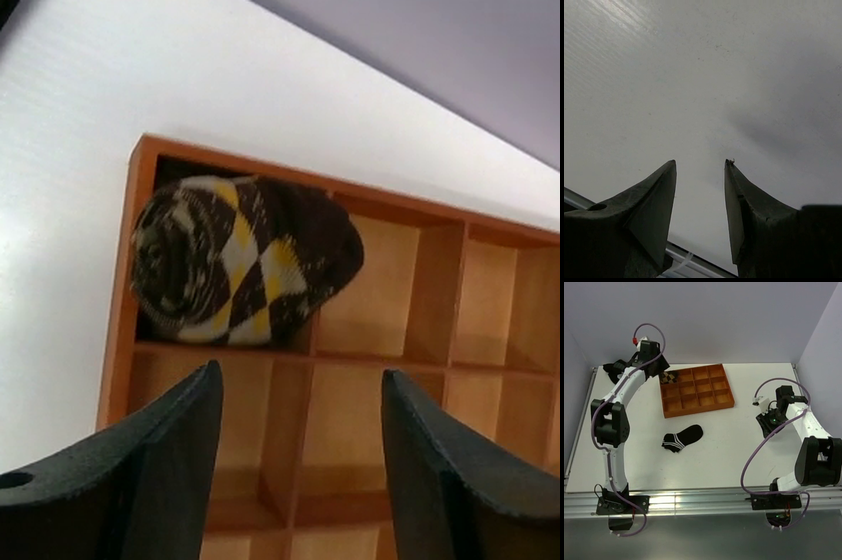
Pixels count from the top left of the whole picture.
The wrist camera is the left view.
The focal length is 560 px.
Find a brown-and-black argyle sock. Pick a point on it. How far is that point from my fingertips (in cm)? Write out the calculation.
Where the fingertips would meet: pixel (300, 379), depth ~ 14.9 cm
Brown-and-black argyle sock: pixel (243, 260), depth ~ 22.2 cm
Forward = object depth - fingertip depth = 22.2 - 14.9 = 7.3 cm
Right of the fingertips ~ -2.6 cm
Down from the fingertips ~ -3.9 cm
Total distance = sqrt(forward**2 + right**2 + down**2) = sqrt(7.3**2 + (-2.6)**2 + (-3.9)**2) = 8.7 cm
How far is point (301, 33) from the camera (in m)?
0.310
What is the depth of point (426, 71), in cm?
32.7
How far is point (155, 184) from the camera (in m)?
0.246
